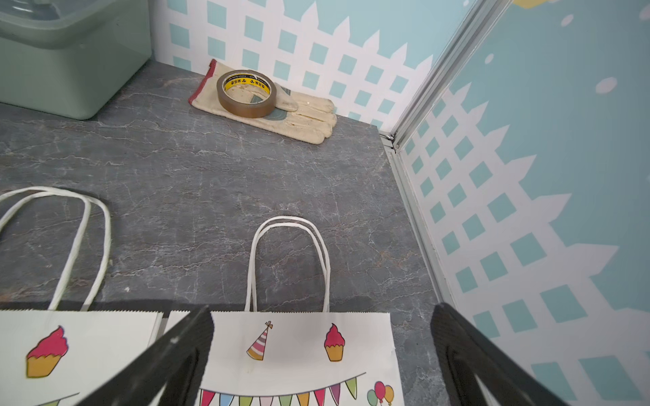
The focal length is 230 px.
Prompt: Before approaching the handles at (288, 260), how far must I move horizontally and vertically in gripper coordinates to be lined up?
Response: left 39 mm, down 93 mm

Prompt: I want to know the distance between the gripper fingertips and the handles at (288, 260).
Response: approximately 177 mm

